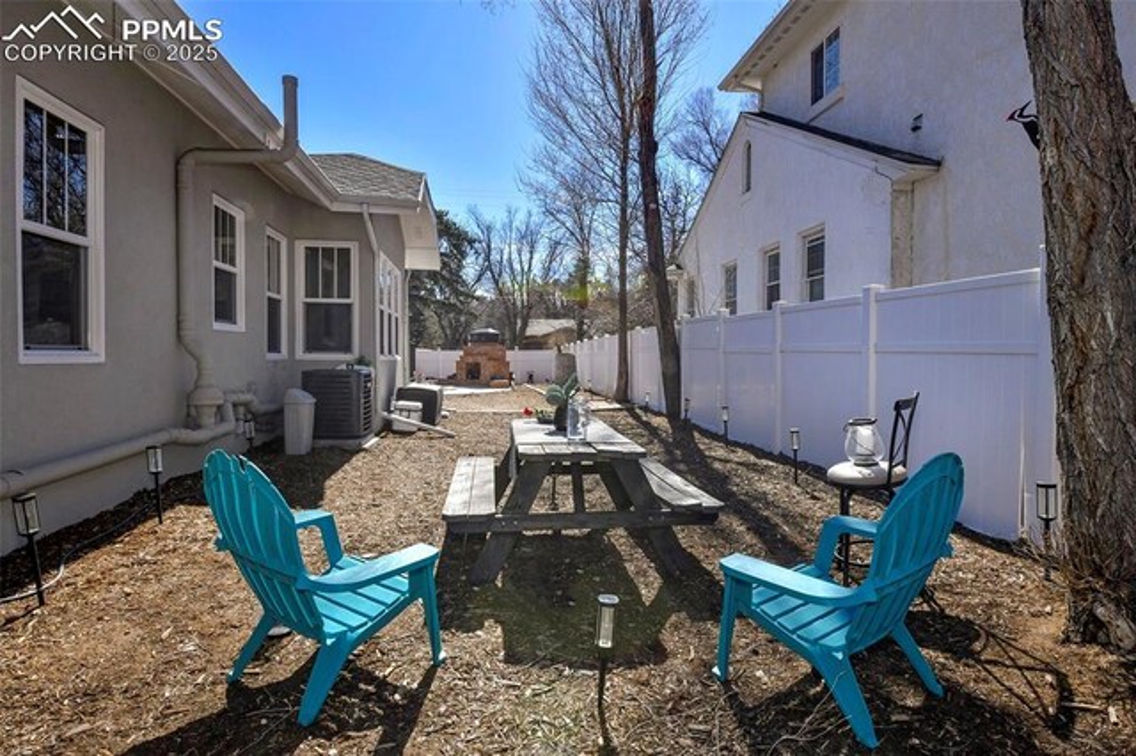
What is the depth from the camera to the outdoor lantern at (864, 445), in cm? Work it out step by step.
Edge pixels: (864, 417), (864, 466)
True span across the line of sight: about 28.9 cm
Span in pixels = 466 - 417 = 49 px
Focal length: about 660 px
Depth = focal length * true span / span in pixels = 660 * 28.9 / 49 = 389.3 cm
